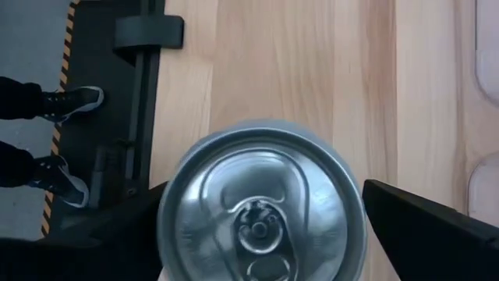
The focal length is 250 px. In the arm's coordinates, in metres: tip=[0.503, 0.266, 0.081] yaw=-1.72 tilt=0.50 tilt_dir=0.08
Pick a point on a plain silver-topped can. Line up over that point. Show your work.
Plain silver-topped can: at (262, 214)
Going straight down, the gripper lands at: (275, 185)
Error right in the image ≈ -0.004 m
Error up in the image ≈ -0.008 m
Image right, in the arm's axes = (cos(yaw), sin(yaw)) = (cos(-1.72), sin(-1.72)) = (-0.149, -0.989)
Image up, in the arm's axes = (-sin(yaw), cos(yaw)) = (0.989, -0.149)
Move = error right × image right + error up × image up = -0.004 × (-0.149, -0.989) + (-0.008) × (0.989, -0.149) = (-0.007, 0.005) m
Goal = tip + move = (0.503, 0.266) + (-0.007, 0.005) = (0.496, 0.271) m
Distance to move = √((-0.007)² + 0.005²) = 0.009 m
Lined up before moving (within 0.02 m)? 0.009 < 0.02, so yes
